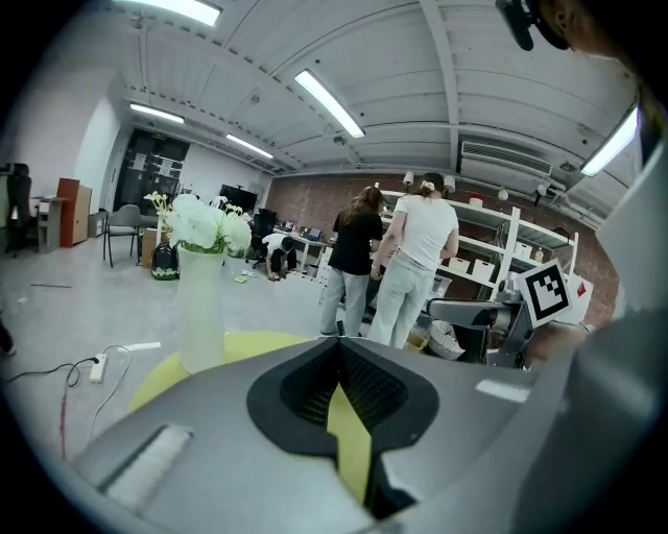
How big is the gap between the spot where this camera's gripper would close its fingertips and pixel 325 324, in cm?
156.5

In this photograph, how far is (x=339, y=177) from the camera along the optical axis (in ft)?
11.51

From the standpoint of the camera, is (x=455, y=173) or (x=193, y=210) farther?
(x=455, y=173)

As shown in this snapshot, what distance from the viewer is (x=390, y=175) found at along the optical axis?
280.0 centimetres

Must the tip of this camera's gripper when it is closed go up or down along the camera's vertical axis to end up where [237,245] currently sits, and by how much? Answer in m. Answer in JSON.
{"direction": "up", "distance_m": 0.078}

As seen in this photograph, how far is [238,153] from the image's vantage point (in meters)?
3.62

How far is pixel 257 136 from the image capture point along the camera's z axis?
9.562 feet

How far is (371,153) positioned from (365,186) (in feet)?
2.27

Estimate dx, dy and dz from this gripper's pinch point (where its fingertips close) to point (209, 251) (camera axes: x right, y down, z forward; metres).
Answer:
(-0.189, -0.070, 0.081)

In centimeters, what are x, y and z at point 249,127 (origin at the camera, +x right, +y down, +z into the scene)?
(-187.7, -300.1, 256.5)

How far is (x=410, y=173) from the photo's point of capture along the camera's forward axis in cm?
203.4

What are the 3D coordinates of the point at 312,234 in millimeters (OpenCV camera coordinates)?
(-519, -677, 3554)

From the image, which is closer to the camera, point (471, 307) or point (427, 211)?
point (471, 307)

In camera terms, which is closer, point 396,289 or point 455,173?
point 396,289

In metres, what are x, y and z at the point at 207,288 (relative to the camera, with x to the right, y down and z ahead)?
(-0.196, 0.038, 0.201)

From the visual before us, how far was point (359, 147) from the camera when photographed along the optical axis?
8.891 ft

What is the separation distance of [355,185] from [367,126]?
51.79 inches

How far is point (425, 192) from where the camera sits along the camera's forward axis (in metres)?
0.94

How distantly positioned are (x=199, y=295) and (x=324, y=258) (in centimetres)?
269.7

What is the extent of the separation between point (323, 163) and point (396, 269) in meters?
4.04

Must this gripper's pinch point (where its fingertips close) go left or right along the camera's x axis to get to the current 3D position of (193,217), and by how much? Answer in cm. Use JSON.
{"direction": "left", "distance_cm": 17.1}

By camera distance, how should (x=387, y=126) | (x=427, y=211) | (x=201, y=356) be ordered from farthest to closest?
(x=387, y=126) > (x=427, y=211) > (x=201, y=356)

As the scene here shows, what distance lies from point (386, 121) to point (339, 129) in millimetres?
908

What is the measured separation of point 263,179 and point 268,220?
2.68 metres

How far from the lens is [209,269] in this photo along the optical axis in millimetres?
197

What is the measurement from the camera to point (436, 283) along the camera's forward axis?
1.79m

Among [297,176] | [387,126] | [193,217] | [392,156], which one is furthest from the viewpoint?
[297,176]
